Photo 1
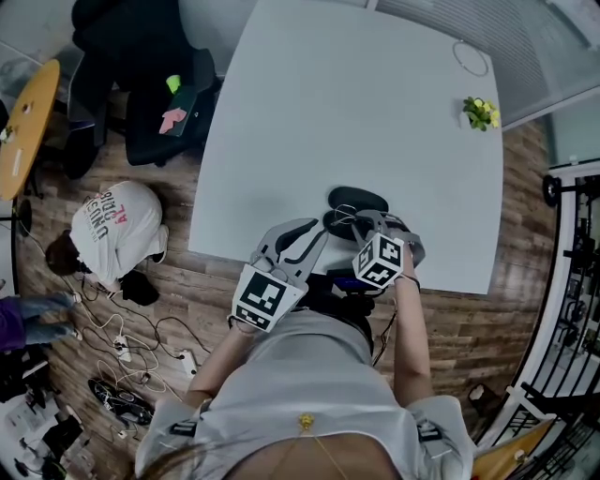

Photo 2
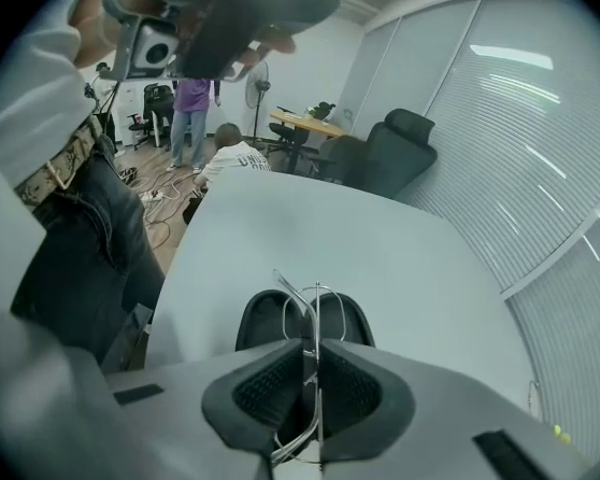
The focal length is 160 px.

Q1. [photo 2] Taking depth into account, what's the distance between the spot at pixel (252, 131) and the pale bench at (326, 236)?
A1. The direct distance between the spot at pixel (252, 131) and the pale bench at (326, 236) works out to 126in.

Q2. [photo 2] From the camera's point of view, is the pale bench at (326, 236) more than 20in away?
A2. No

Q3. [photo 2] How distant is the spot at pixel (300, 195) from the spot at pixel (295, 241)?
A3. The straight-line distance between the spot at pixel (295, 241) and the spot at pixel (300, 195) is 6in.

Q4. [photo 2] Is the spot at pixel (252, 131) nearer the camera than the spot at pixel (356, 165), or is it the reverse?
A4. Of the spot at pixel (252, 131) and the spot at pixel (356, 165), the lower depth value goes to the spot at pixel (356, 165).

